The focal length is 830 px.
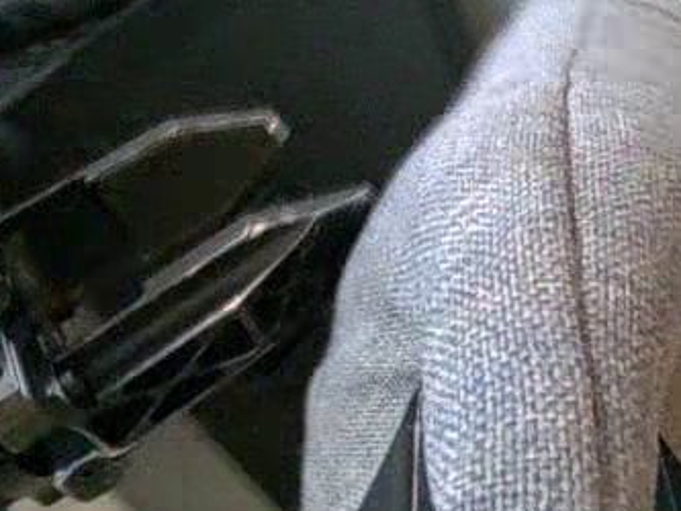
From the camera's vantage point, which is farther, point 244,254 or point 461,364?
point 244,254

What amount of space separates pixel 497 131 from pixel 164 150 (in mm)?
150

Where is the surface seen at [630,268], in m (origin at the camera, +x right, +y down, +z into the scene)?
(0.027, 0.001, 0.075)

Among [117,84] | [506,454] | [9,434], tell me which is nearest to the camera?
[506,454]

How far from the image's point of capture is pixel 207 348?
0.607 ft

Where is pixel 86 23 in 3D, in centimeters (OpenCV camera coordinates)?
(-11.7, -10.9, 40.8)

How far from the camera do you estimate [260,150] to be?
9.53 inches

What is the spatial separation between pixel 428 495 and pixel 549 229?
0.088ft

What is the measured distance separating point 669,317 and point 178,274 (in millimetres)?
130

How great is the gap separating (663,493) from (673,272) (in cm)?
2.2

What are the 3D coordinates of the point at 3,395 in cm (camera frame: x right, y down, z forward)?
(-6.7, 2.8, 17.7)

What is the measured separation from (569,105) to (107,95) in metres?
0.330

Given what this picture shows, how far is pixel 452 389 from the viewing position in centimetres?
7.1

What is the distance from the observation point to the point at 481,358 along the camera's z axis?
0.071 m

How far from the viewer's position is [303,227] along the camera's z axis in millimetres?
185

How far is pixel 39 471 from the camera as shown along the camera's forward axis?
18.9 cm

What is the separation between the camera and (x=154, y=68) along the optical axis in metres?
0.410

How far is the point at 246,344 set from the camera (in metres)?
0.186

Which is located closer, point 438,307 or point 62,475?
point 438,307

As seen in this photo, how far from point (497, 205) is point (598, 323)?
0.059 ft

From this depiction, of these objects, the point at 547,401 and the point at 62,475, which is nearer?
the point at 547,401

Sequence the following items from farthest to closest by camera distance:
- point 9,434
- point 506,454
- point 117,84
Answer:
point 117,84, point 9,434, point 506,454

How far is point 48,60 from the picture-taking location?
39.5 cm
